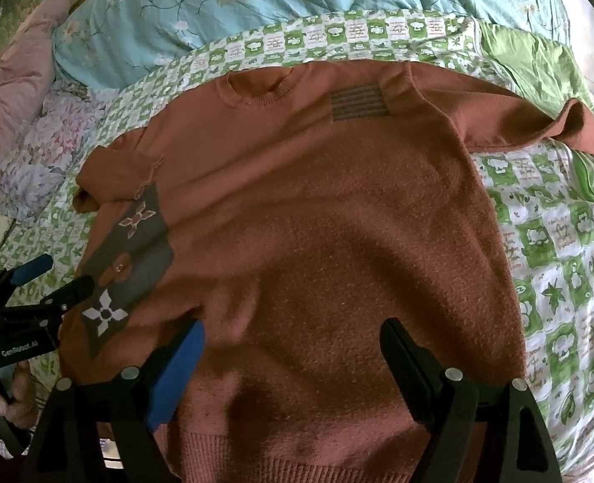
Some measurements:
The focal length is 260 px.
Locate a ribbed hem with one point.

<294, 465>

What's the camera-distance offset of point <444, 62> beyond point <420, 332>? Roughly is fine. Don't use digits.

One hundred fifty-eight millimetres.

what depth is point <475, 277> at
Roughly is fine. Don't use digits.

One hundred forty-three millimetres.

